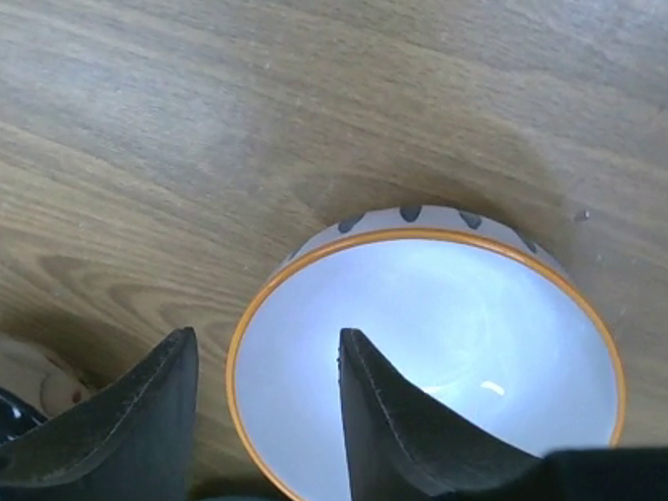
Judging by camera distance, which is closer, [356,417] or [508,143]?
[356,417]

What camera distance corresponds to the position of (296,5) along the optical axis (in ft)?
0.632

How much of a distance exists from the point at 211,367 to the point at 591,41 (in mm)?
177

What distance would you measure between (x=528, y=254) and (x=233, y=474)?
0.177 meters

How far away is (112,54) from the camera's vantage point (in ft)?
0.674

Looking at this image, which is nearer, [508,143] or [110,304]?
[508,143]

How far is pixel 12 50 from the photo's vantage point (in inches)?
8.22

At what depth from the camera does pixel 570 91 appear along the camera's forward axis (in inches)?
7.63

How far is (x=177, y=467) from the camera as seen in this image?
0.121 m

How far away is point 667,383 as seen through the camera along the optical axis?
0.758ft

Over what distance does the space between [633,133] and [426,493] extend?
173 mm

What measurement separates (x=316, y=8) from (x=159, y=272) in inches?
4.39

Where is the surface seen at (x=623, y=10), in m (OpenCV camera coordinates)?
(0.081, -0.067, 0.183)

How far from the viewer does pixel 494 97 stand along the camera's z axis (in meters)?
0.197

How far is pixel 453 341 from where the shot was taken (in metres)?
0.223

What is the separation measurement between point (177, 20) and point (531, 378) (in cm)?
16.2

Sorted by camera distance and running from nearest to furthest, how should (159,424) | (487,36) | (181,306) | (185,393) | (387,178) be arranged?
(159,424)
(185,393)
(487,36)
(387,178)
(181,306)

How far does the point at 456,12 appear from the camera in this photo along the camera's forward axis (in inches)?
7.42

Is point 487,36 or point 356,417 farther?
point 487,36

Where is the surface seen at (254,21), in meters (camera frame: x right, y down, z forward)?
(-0.025, -0.071, 0.196)

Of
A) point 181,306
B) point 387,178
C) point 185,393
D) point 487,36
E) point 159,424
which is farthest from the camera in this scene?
point 181,306

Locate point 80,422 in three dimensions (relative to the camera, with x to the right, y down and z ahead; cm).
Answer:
(-3.7, 2.5, 8.9)

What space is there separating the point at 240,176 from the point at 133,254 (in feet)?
0.178
